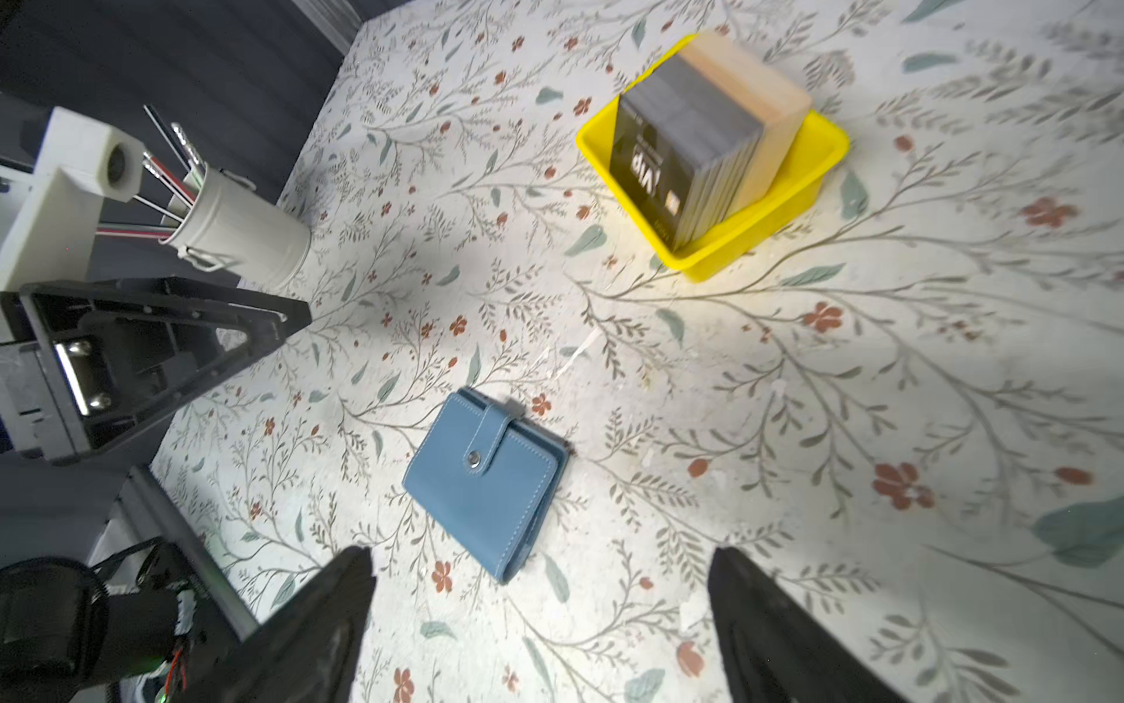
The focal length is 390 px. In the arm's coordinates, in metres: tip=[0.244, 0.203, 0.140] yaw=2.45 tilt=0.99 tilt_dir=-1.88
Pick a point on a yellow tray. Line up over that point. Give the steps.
Yellow tray: at (761, 231)
Where the gripper would land: (671, 554)
Error right in the picture ≈ 0.069 m
Error up in the picture ≈ 0.147 m
Picture right, in the arm's axes = (cos(yaw), sin(yaw)) = (cos(2.45), sin(2.45)) = (-0.770, 0.638)
Picture up, in the arm's axes = (-sin(yaw), cos(yaw)) = (-0.638, -0.770)
Move = error right × picture right + error up × picture up = 0.069 × (-0.770, 0.638) + 0.147 × (-0.638, -0.770) = (-0.147, -0.069) m
Goal = tip + move = (0.244, 0.203) + (-0.147, -0.069) = (0.097, 0.134) m
Length of the move = √((-0.147)² + (-0.069)²) = 0.162 m
Lined up before moving (within 0.02 m)? 0.162 ≥ 0.02, so no
